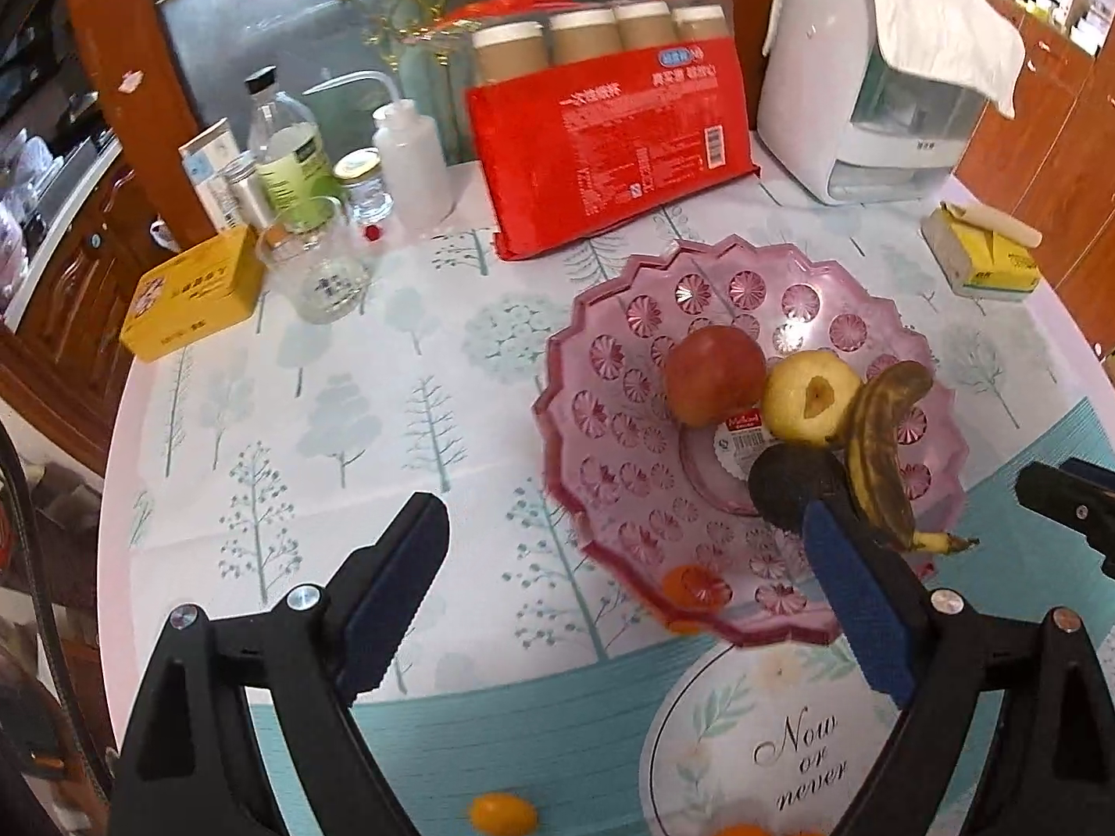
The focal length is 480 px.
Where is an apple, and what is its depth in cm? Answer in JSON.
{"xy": [716, 370], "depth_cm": 28.6}
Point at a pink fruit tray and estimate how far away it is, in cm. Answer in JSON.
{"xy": [655, 494], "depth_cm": 28.7}
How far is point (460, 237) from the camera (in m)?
0.433
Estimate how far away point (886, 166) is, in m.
0.423
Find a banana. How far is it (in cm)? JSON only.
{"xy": [902, 384], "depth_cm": 25.9}
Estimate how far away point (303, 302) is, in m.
0.347
